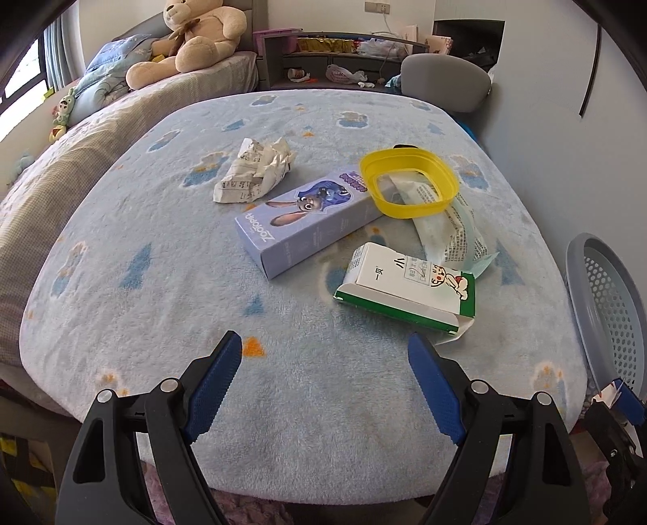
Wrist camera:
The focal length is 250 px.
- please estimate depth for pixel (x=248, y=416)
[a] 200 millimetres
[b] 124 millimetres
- b
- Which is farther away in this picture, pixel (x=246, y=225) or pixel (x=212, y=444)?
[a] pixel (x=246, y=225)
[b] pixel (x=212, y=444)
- a
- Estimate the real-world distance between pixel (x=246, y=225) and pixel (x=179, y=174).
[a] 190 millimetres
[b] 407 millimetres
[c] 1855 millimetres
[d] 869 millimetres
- a
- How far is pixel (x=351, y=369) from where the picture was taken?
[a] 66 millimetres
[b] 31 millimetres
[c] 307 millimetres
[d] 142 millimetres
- d
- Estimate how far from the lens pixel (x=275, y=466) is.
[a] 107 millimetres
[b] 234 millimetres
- a
